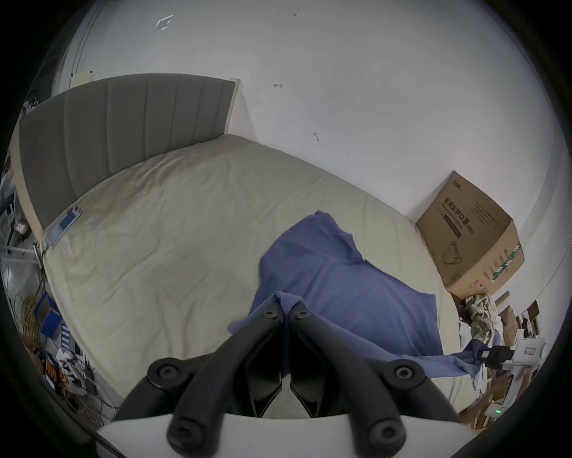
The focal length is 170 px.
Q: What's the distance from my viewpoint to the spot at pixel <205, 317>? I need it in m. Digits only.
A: 0.238
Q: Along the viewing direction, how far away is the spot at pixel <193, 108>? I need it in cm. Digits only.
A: 58.5
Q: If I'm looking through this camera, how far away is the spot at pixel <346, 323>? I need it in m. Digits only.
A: 0.306
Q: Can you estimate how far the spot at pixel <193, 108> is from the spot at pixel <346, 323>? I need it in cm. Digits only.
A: 100.0
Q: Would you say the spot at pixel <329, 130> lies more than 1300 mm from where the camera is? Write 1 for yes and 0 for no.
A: 0
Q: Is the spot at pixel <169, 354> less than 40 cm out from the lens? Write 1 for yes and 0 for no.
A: 1
